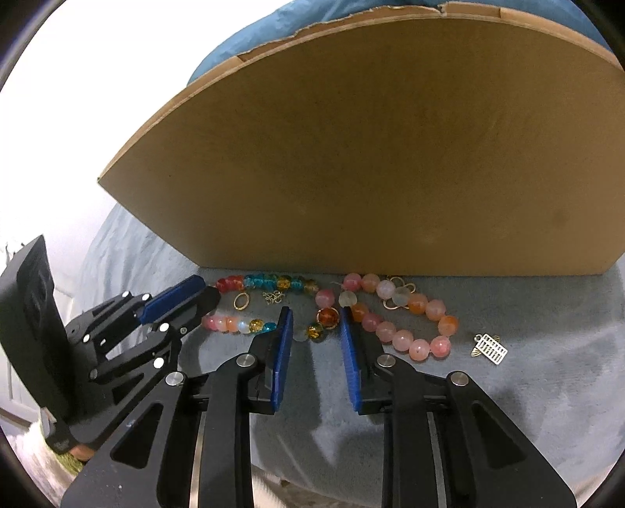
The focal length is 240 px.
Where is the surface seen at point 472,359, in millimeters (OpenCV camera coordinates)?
(66, 44, 82)

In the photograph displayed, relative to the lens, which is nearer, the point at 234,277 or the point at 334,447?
the point at 334,447

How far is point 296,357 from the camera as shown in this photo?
0.115 metres

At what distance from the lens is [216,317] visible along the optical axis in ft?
0.461

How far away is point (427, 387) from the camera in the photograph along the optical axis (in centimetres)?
5.9

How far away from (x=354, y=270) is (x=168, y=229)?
12.0 centimetres

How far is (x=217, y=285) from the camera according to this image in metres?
0.150

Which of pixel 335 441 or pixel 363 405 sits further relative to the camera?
pixel 335 441

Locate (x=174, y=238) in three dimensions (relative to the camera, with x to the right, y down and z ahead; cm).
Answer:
(-10.2, -1.3, 14.5)

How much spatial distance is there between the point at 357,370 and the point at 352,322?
0.029 meters

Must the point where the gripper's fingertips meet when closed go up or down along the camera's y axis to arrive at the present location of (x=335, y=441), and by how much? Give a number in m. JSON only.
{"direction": "down", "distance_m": 0.049}

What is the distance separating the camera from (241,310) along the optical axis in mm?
141

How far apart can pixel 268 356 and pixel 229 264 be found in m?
0.097

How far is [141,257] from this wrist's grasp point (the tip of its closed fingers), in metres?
0.244

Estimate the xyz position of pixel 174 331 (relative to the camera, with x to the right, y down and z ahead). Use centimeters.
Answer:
(-7.8, 4.0, 10.6)

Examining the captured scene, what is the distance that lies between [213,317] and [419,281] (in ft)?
0.410

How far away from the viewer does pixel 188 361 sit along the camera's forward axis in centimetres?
14.0

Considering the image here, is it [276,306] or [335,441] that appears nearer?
[335,441]

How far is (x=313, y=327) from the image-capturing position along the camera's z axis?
0.117m

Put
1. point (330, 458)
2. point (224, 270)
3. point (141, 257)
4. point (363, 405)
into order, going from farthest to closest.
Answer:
point (141, 257) > point (224, 270) > point (330, 458) > point (363, 405)

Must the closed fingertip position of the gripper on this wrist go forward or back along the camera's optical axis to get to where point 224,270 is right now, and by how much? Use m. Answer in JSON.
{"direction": "forward", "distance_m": 0.038}

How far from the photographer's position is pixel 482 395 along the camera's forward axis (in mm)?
50

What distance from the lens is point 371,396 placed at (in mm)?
60

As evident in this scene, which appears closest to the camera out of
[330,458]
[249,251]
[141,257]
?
[330,458]

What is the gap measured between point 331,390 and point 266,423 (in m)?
0.043

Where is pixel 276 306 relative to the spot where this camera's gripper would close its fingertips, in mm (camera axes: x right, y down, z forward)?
(-26, -8, 4)

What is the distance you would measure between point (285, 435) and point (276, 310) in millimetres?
71
